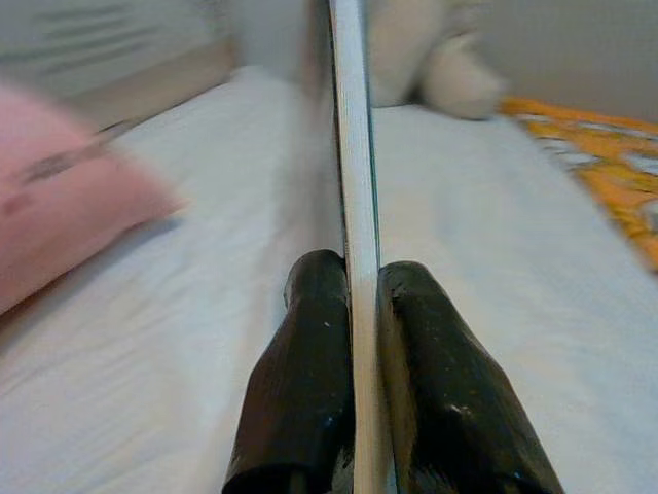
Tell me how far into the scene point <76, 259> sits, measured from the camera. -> About 32.6 cm
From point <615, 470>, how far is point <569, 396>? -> About 5.7 cm
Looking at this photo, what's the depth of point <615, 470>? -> About 27.9 cm
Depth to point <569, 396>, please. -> About 32.7 cm
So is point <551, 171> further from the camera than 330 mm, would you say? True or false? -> True
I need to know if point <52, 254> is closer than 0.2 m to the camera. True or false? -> False
